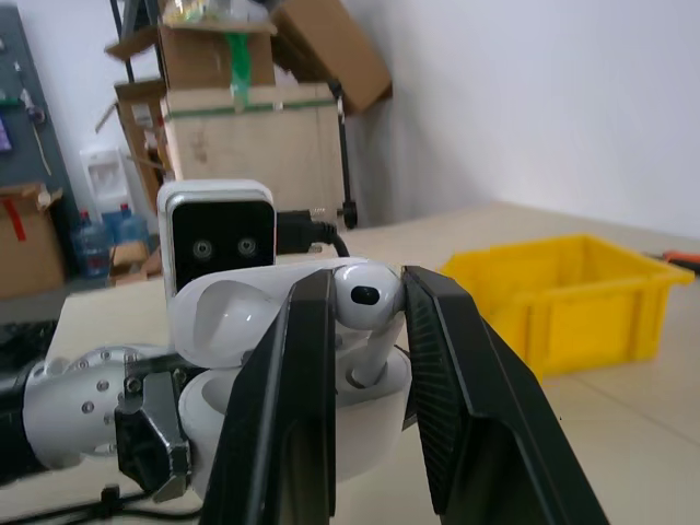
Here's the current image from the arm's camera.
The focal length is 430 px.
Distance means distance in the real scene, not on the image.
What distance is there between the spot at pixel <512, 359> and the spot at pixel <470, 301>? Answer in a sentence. I get 1.3 centimeters.
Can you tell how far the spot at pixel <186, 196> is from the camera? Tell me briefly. Somewhere near 16.8 centimeters.
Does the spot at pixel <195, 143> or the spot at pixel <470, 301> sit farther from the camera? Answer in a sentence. The spot at pixel <195, 143> sits farther back.
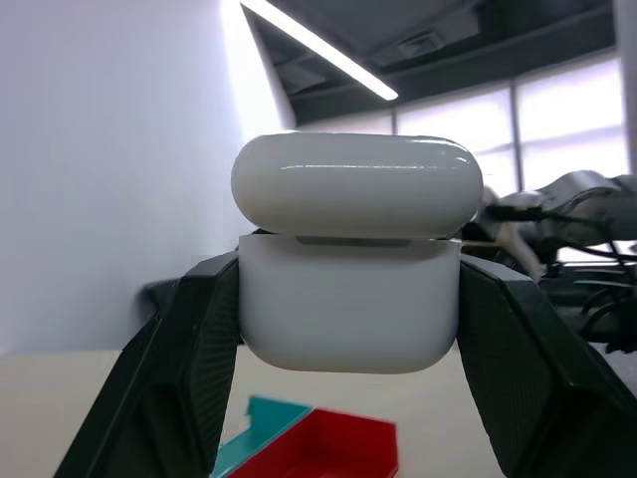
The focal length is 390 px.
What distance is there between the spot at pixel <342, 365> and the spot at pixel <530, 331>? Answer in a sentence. I get 4.0 centimeters.
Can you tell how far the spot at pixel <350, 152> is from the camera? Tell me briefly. Somewhere near 7.7 centimeters.
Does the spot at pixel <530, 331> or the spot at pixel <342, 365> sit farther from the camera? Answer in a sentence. The spot at pixel <342, 365> sits farther back.
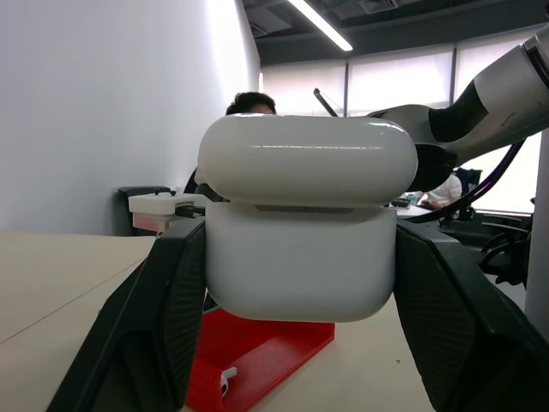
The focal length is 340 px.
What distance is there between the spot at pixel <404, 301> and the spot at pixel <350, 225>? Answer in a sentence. I get 2.5 centimeters.
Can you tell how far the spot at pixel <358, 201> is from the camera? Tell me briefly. Somewhere near 7.9 centimeters.
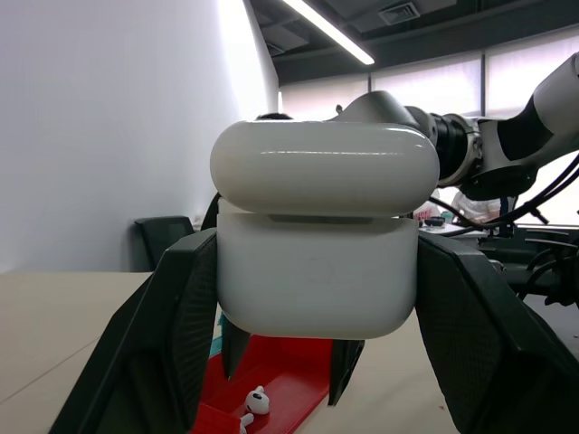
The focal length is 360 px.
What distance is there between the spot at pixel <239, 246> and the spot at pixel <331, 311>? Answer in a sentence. I get 2.7 centimeters.
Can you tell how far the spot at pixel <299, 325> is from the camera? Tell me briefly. Somewhere near 8.5 centimeters.
